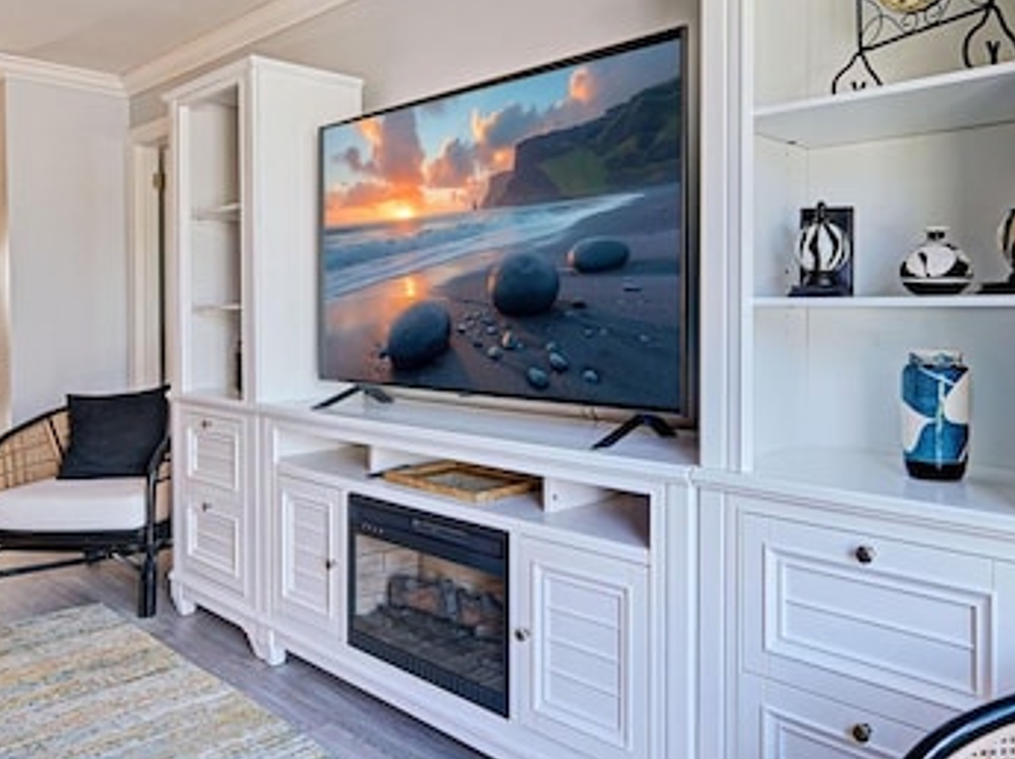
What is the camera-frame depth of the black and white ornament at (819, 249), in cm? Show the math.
Edge pixels: (824, 202), (822, 296)
Real size parallel to the image plane ≈ 19.5 cm
Apparent size = √((824 − 822)² + (296 − 202)²) = 94 px
Focal length ≈ 900 px
Distance from the camera = focal length × real size ÷ apparent size = 900 × 19.5 ÷ 94 = 186.7 cm
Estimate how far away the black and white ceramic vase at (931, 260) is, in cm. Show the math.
Edge pixels: (899, 267), (971, 267)
Real size parallel to the image plane ≈ 13.4 cm
Apparent size = 971 − 899 = 72 px
Distance from the camera = focal length × real size ÷ apparent size = 900 × 13.4 ÷ 72 = 167.5 cm
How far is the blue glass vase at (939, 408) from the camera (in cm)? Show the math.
Edge pixels: (935, 351), (934, 481)
Real size parallel to the image plane ≈ 24.0 cm
Apparent size = √((935 − 934)² + (481 − 351)²) = 130 px
Distance from the camera = focal length × real size ÷ apparent size = 900 × 24.0 ÷ 130 = 166.2 cm
